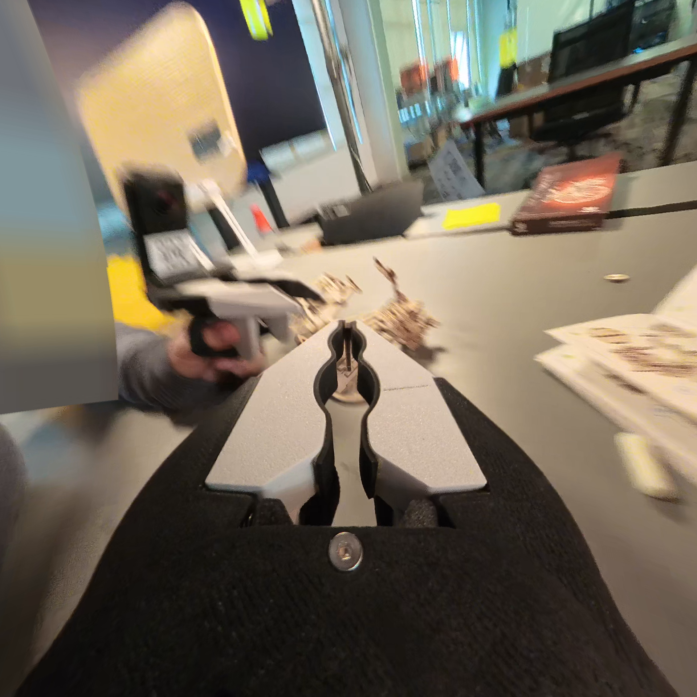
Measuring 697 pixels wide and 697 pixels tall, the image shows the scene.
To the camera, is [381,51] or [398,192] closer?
[398,192]

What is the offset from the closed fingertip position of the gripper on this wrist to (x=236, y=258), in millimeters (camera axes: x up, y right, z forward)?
(211, -279, 579)

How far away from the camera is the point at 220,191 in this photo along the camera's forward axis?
1.663 feet

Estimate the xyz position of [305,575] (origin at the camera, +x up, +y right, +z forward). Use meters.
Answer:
(-0.037, -0.007, 0.047)

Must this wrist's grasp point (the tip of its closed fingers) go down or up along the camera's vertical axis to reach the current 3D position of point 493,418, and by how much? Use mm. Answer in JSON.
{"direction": "down", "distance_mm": 57}

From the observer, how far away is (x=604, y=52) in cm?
200.8

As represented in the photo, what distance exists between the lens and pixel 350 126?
2.252ft

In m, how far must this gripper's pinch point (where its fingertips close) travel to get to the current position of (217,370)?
0.17

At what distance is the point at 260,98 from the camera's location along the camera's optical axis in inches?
65.83

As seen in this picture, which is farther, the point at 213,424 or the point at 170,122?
the point at 170,122

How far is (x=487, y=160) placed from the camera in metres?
4.10

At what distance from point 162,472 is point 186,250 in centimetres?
25.7

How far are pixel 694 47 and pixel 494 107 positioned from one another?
81.9 cm

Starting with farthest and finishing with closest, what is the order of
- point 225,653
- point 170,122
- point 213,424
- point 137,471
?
point 170,122
point 137,471
point 213,424
point 225,653

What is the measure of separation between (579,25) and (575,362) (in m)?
3.23

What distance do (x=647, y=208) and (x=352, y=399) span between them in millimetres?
408

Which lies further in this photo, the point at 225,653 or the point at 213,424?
the point at 213,424

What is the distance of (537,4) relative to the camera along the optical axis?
3.98 meters

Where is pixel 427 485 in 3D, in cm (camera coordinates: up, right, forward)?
(-3.0, 1.7, 6.4)

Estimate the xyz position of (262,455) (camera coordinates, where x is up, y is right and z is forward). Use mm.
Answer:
(-26, -21, 71)

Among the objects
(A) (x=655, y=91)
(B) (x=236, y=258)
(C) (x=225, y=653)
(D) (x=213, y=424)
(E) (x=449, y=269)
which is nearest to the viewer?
(C) (x=225, y=653)

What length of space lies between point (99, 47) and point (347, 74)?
419.9 centimetres

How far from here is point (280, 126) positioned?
1.79 m

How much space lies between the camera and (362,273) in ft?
1.41

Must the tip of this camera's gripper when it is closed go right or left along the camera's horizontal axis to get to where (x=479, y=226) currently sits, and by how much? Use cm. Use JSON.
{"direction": "right", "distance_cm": 19.6}

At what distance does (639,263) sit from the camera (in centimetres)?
26.1

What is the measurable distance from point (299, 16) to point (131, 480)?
5354 mm
